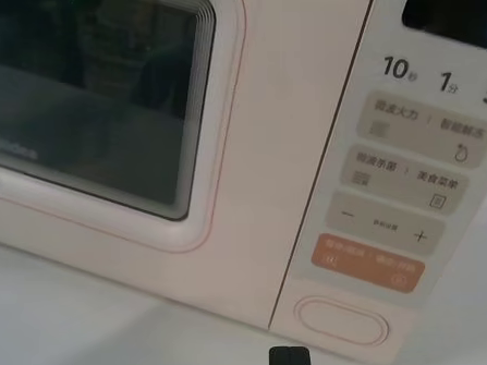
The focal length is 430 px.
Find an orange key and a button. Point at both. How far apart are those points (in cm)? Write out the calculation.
Orange key: at (372, 263), depth ≈ 23.2 cm
Button: at (342, 323), depth ≈ 25.8 cm
Offset in the image plane ≈ 4.1 cm
Depth offset = 25.8 - 23.2 = 2.6 cm
Distance = √(offset in the image plane² + depth offset²) = √(4.1² + 2.6²) = 4.9 cm
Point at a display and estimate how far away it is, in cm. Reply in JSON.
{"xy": [477, 10], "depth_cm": 16.5}
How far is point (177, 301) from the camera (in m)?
0.299
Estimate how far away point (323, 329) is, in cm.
26.4
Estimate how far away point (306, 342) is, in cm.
27.4
